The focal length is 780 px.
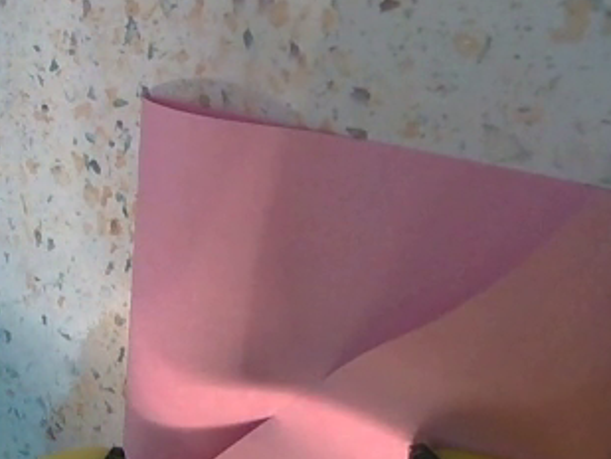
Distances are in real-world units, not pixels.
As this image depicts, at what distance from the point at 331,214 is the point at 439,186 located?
14mm

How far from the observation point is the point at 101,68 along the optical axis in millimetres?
110

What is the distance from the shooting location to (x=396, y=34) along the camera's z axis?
0.085 meters

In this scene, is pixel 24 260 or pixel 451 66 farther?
pixel 24 260

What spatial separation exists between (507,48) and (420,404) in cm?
4.1

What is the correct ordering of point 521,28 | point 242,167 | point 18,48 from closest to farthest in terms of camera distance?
point 521,28 → point 242,167 → point 18,48

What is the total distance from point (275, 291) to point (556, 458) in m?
0.037

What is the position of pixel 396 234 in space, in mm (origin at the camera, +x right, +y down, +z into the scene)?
(10, 0, 89)

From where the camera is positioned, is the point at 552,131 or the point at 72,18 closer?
the point at 552,131

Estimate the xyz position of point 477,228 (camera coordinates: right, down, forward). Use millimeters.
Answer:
(18, 0, 84)

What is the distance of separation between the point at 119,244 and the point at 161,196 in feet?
0.043

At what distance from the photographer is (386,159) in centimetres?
8.8

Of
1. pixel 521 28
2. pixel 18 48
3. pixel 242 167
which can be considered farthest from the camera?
pixel 18 48

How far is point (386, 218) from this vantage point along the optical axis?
0.293 ft

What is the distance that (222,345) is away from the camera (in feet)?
0.346

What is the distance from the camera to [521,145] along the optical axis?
0.263 ft

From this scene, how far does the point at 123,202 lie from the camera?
114mm

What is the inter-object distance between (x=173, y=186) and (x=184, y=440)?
1.48 inches

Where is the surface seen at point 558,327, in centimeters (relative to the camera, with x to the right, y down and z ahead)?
(2.6, 1.0, 8.0)

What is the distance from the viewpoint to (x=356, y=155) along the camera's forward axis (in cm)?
9.0

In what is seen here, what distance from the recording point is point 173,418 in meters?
0.114
